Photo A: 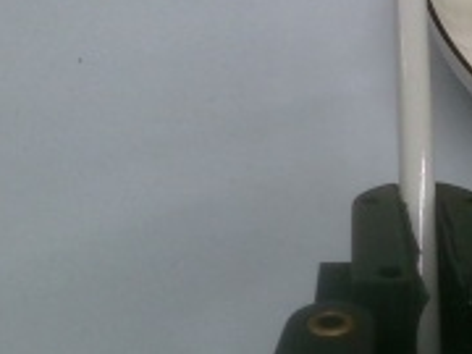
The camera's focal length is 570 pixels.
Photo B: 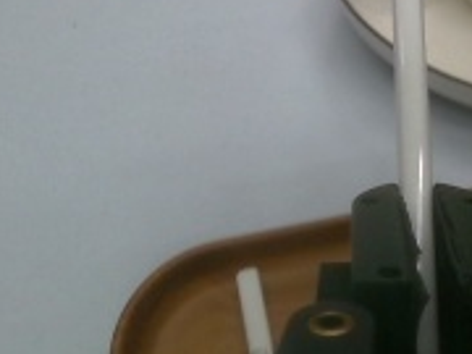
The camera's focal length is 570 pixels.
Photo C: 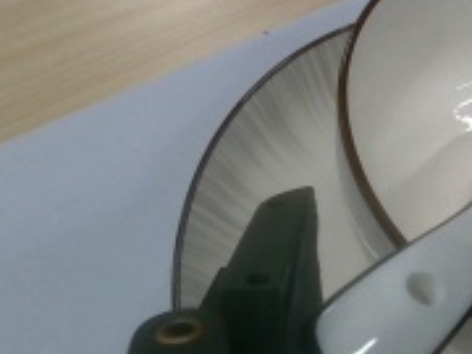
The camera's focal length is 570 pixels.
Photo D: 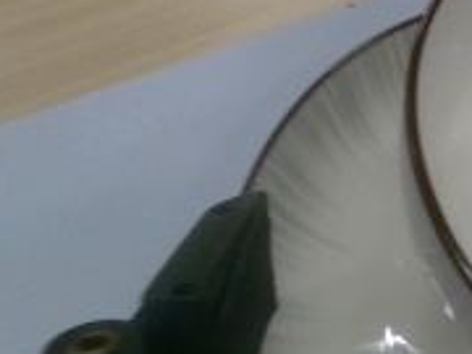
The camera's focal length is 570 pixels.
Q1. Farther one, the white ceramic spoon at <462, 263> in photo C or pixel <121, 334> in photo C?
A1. pixel <121, 334> in photo C

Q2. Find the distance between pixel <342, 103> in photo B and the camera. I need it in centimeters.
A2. Around 24.1 cm.

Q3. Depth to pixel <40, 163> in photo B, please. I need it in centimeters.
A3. Maybe 22.5 cm.

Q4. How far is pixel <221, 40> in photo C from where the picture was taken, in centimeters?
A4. Somewhere near 25.2 cm.

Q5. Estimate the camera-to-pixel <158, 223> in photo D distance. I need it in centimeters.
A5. I'd say 16.9 cm.

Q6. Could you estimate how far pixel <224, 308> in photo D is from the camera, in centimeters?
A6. It's 7.4 cm away.

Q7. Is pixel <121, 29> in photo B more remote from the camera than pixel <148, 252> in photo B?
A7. Yes.

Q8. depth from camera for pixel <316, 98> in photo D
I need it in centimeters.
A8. About 14.3 cm.

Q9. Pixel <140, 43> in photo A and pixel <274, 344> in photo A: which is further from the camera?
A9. The more distant is pixel <140, 43> in photo A.

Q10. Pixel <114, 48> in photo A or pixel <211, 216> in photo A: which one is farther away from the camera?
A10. Pixel <114, 48> in photo A is the more distant one.

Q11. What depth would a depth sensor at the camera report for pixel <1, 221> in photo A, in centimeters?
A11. It's roughly 17.7 cm from the lens.

